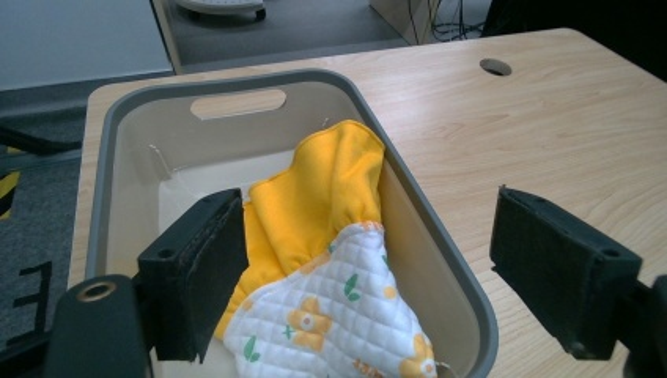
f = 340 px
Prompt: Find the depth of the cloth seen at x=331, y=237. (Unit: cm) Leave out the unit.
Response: 21.4

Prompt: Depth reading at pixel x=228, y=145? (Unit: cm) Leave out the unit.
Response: 32.7

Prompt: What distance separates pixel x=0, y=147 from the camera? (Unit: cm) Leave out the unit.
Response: 108.4

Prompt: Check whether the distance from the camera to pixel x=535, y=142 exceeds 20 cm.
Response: Yes

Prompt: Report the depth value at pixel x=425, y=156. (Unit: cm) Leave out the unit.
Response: 37.3

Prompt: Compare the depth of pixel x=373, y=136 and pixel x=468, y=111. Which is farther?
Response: pixel x=468, y=111

